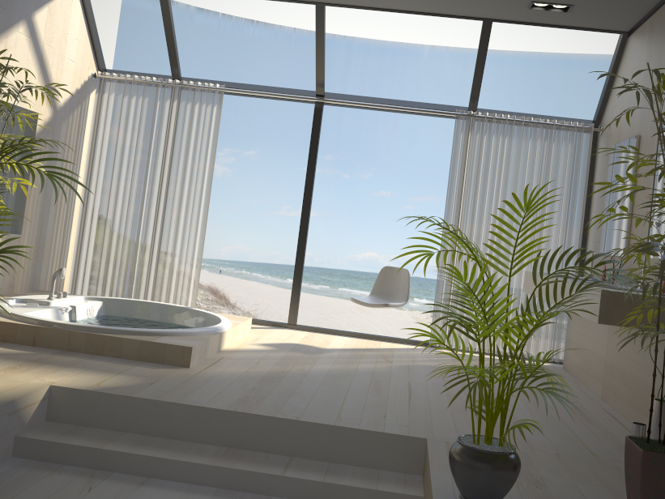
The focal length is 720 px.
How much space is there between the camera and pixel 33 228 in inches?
232

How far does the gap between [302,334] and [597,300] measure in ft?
9.97

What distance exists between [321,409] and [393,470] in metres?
0.50

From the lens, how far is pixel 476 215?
621 cm

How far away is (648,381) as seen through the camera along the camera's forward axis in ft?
13.1

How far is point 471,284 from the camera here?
6.22 meters

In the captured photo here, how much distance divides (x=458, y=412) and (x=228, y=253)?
42.1 feet

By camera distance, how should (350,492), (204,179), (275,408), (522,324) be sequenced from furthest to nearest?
(204,179), (275,408), (350,492), (522,324)

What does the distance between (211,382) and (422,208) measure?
1290 centimetres

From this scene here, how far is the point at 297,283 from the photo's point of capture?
6.47m

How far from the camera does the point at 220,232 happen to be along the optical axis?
16348 millimetres

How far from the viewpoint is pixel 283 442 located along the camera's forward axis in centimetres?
346

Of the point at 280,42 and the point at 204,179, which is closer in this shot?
the point at 204,179

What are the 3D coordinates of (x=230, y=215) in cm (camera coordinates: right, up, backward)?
(-232, 77, -1638)

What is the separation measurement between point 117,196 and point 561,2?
4.10 metres

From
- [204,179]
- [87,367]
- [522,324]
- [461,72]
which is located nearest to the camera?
[522,324]

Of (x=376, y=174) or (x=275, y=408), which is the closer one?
(x=275, y=408)

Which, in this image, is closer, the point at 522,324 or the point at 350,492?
the point at 522,324

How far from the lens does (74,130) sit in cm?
631

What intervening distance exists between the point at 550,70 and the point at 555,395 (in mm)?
14683

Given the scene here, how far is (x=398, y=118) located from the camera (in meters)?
16.6

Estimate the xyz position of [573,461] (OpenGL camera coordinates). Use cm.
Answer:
(109, -96, -330)

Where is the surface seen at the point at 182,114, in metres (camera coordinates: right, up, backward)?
(-1.36, 1.22, -6.48)
